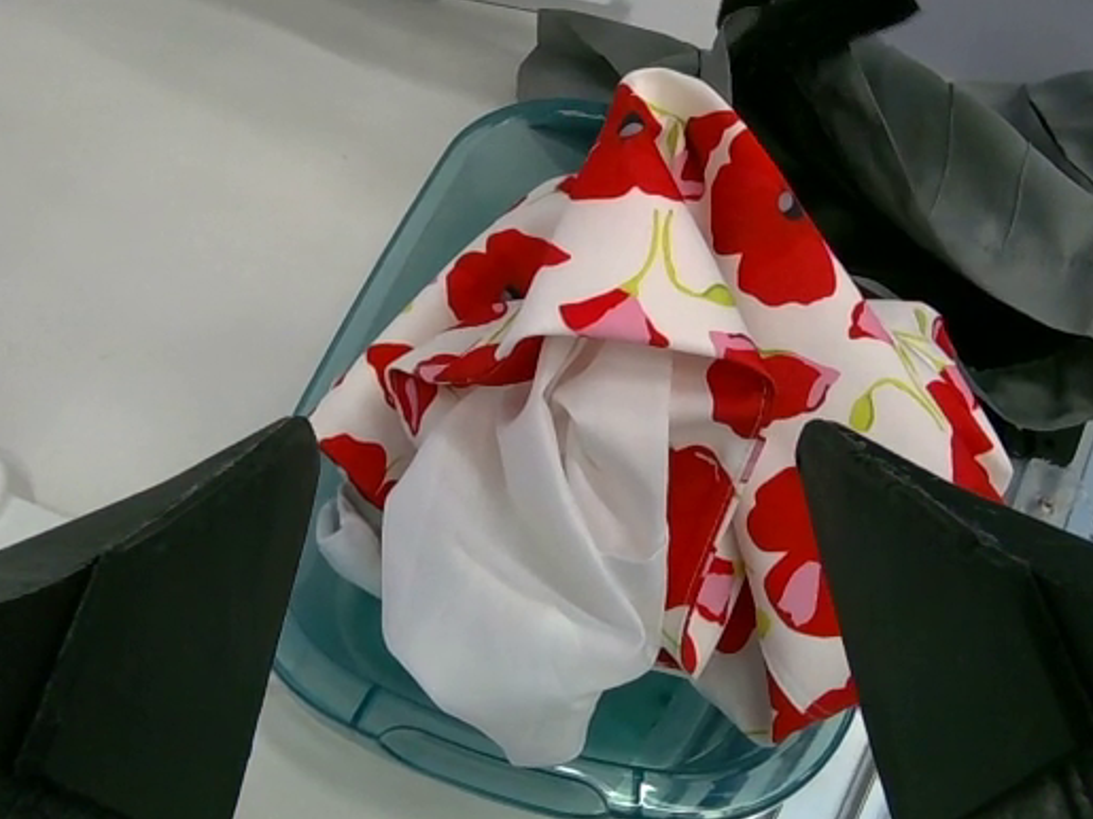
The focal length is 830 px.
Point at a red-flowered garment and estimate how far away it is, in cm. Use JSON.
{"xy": [678, 310], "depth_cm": 23.3}
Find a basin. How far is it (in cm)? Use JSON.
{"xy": [425, 228], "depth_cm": 42.8}
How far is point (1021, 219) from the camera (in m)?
0.396
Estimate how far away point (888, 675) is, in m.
0.112
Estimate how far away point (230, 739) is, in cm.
11.1
